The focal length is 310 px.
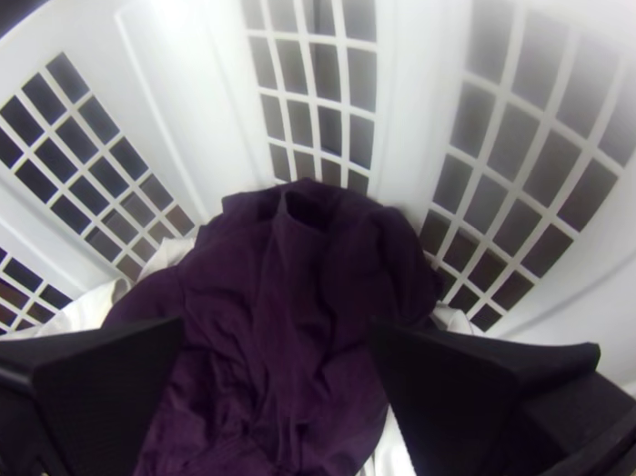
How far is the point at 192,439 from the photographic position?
158 millimetres

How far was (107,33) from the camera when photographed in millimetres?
145

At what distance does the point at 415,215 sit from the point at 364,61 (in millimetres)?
95

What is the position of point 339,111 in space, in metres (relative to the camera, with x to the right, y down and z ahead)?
(0.014, -0.070, 0.164)

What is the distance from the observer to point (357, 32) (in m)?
0.120

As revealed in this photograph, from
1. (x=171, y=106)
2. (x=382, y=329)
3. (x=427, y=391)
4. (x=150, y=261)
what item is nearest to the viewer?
(x=427, y=391)

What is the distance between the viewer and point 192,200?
0.260 metres

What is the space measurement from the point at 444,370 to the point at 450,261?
0.438 feet

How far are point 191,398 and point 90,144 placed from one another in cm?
19.1

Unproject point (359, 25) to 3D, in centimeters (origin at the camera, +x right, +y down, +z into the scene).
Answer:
(2.2, -9.5, 11.7)

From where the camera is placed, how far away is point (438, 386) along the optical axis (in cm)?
6.8

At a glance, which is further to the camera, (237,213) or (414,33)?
(237,213)

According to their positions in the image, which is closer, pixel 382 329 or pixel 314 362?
pixel 382 329

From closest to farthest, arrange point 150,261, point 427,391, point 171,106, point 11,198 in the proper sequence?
point 427,391 → point 11,198 → point 171,106 → point 150,261

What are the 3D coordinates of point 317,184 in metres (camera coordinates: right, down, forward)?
(0.000, -0.034, 0.199)

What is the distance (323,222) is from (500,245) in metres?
0.105

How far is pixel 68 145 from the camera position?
0.160 metres

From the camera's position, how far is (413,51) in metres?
0.112

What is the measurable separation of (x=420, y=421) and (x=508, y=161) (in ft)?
0.365

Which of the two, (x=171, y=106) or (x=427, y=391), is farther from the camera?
(x=171, y=106)

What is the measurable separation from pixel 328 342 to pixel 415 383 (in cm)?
8.7

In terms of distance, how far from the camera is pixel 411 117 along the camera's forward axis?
5.52 inches

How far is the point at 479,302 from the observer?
18.9 centimetres
